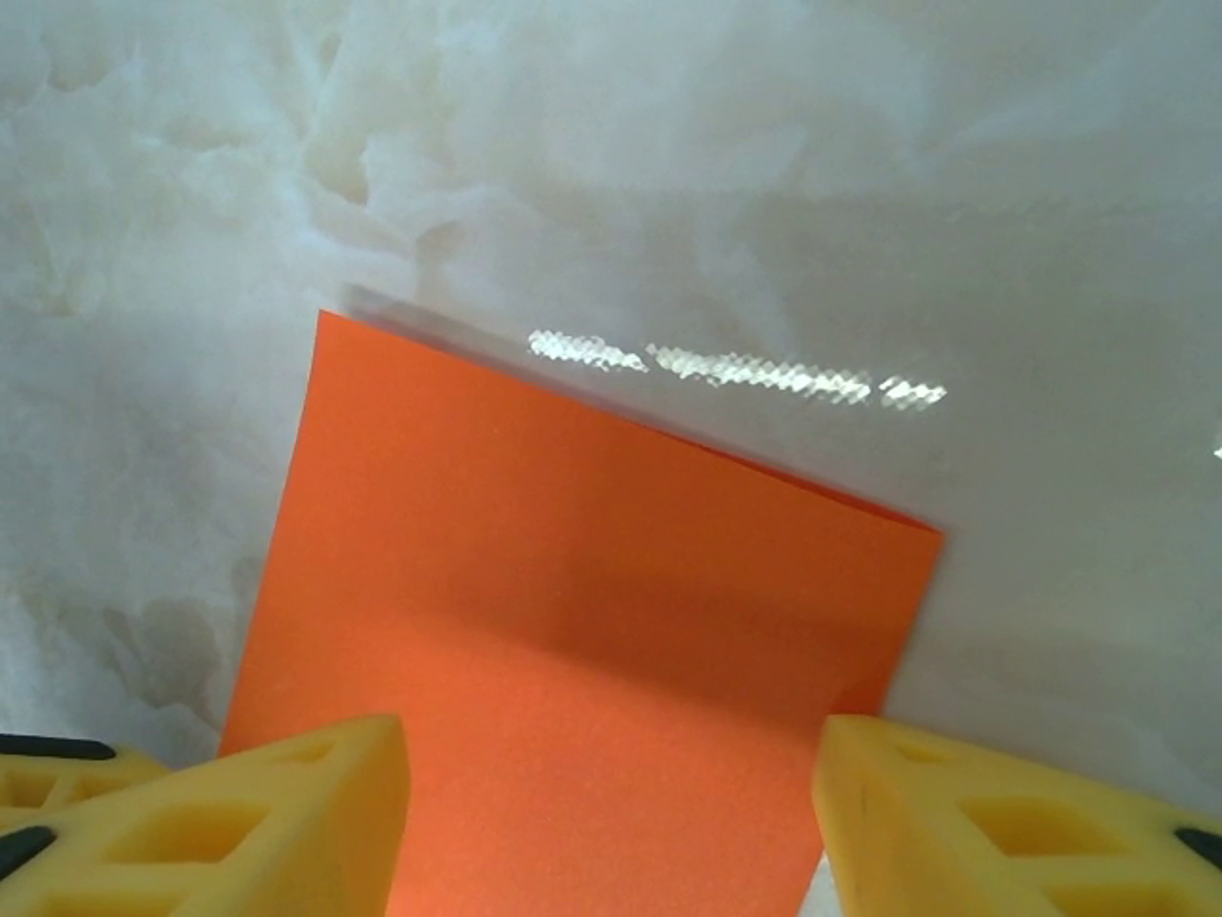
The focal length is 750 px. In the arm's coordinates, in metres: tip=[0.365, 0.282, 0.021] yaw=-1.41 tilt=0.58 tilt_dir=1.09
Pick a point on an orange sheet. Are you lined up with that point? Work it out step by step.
Orange sheet: at (613, 621)
Spot straight below the gripper: (648, 720)
Error right in the image ~ -0.005 m
Error up in the image ~ 0.013 m
Image right, in the arm's axes = (cos(yaw), sin(yaw)) = (cos(-1.41), sin(-1.41)) = (0.160, -0.987)
Image up, in the arm's axes = (-sin(yaw), cos(yaw)) = (0.987, 0.160)
Move = error right * image right + error up * image up = -0.005 * (0.160, -0.987) + 0.013 * (0.987, 0.160) = (0.012, 0.007) m
New position = tip + move = (0.365, 0.282) + (0.012, 0.007) = (0.377, 0.289) m
Distance to move = sqrt(0.012**2 + 0.007**2) = 0.014 m
Lined up (within 0.02 m)? 0.014 < 0.02, so yes
